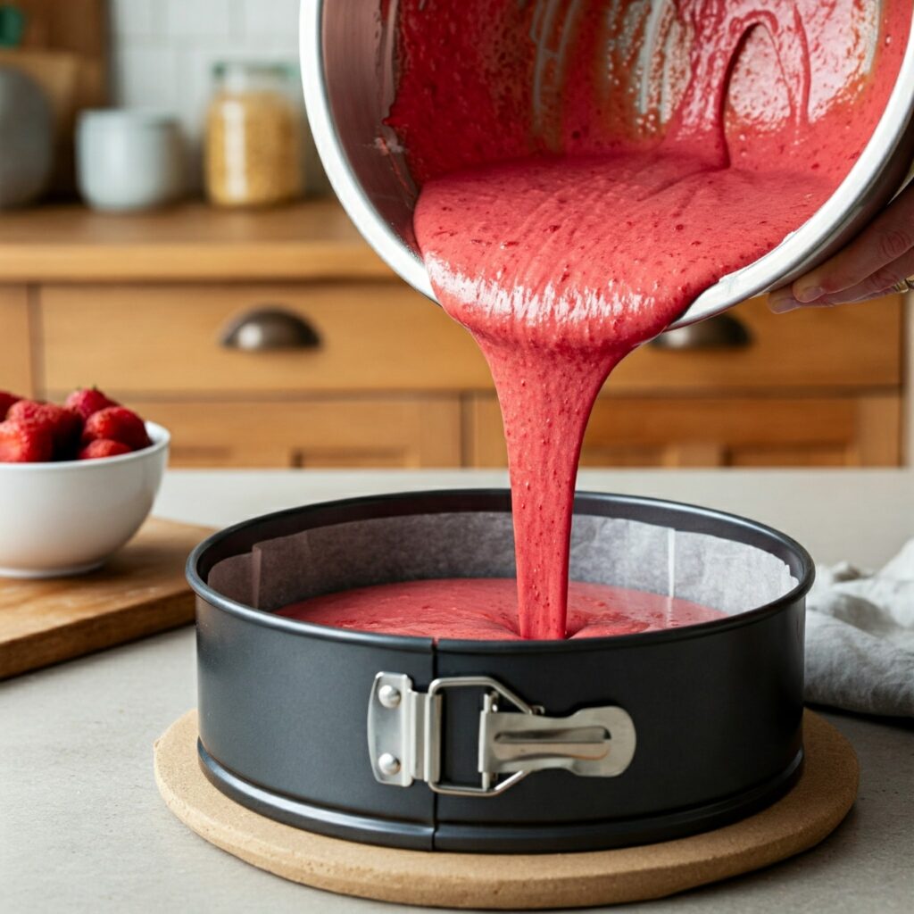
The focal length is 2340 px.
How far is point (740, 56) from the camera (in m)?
1.080
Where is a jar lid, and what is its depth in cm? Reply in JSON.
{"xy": [253, 73], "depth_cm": 196.0}
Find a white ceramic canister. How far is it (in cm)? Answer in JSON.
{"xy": [128, 159], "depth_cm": 194.5}
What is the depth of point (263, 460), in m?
1.739
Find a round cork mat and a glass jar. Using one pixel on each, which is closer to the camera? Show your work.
Round cork mat: at (517, 870), depth ≈ 92.4 cm
Glass jar: at (254, 136), depth ≈ 196.4 cm
Comparison: 92.4 < 196.4
Closer to the camera: round cork mat
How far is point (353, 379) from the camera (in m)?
1.725
